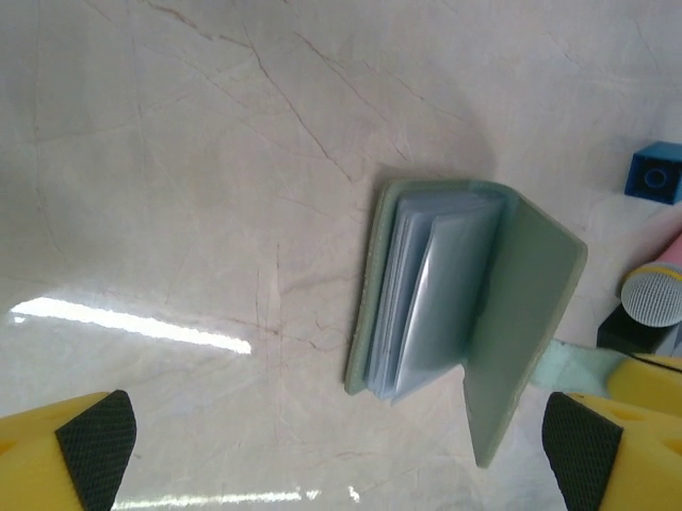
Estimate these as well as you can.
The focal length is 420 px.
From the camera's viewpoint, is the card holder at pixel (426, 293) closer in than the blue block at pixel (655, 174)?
yes

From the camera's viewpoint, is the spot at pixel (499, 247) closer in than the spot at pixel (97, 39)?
no

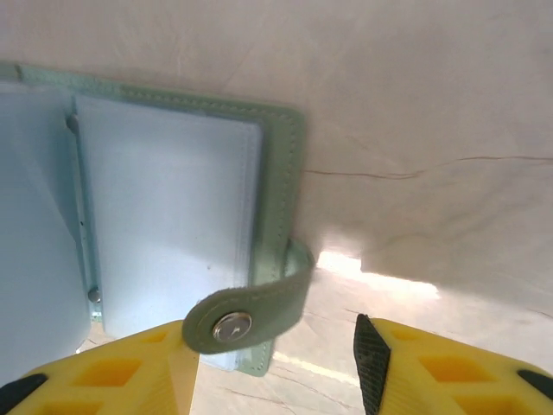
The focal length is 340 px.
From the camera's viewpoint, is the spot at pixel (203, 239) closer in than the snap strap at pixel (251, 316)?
no

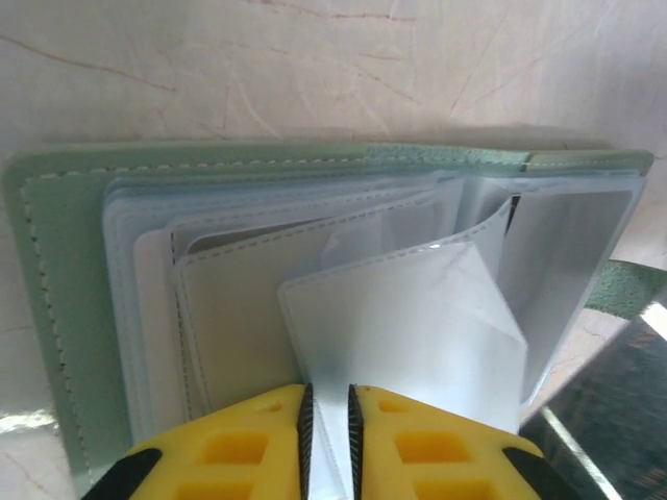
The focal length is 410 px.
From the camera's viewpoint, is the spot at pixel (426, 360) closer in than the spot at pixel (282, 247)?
no

